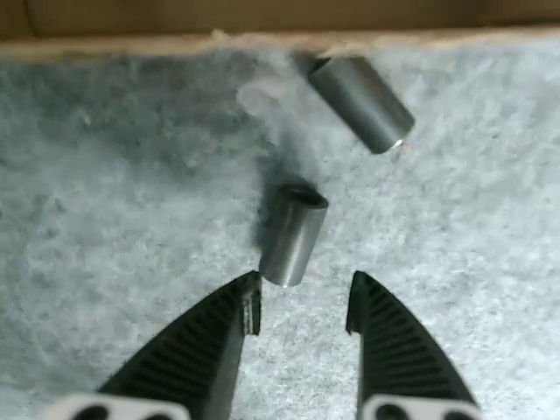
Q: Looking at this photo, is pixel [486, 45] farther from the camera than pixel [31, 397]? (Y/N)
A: N
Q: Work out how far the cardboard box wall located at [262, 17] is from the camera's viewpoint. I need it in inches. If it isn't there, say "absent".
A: Roughly 4.8in from the viewpoint.
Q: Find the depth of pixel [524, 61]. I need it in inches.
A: About 5.0in from the camera.
